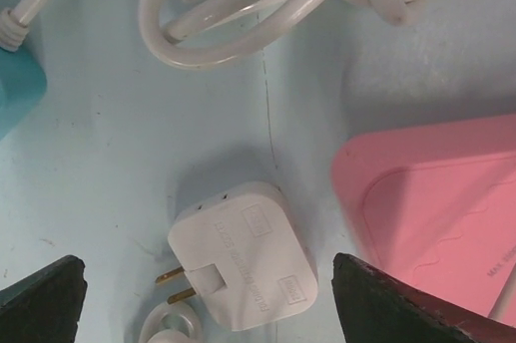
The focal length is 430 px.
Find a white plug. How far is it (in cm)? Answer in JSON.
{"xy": [233, 238], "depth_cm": 19.0}
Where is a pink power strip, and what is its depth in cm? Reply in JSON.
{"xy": [442, 184], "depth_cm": 13.6}
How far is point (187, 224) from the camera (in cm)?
19.1
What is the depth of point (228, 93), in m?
0.180
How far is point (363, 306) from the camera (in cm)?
11.9
